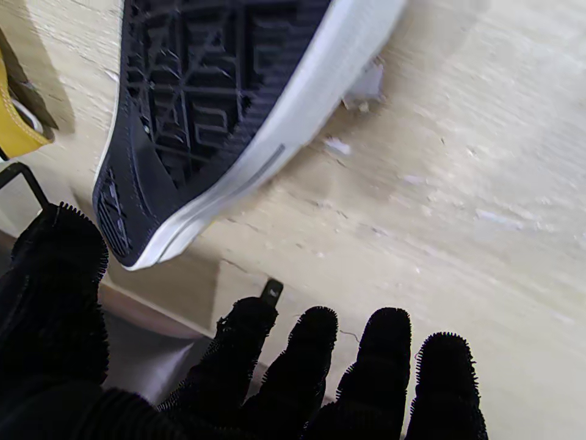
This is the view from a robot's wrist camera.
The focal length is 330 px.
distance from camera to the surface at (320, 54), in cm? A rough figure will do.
Roughly 7 centimetres from the viewpoint.

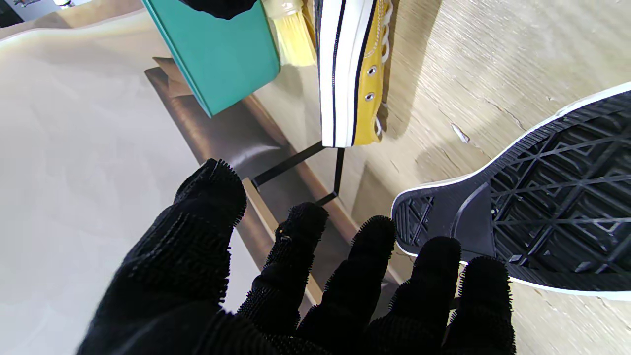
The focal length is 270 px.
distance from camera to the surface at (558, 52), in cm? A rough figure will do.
Roughly 13 centimetres from the viewpoint.

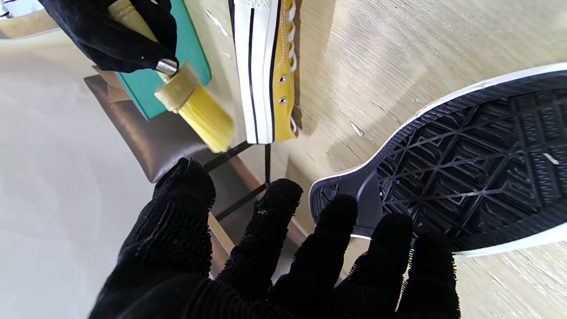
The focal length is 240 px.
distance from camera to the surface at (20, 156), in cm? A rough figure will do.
Roughly 50 centimetres from the viewpoint.

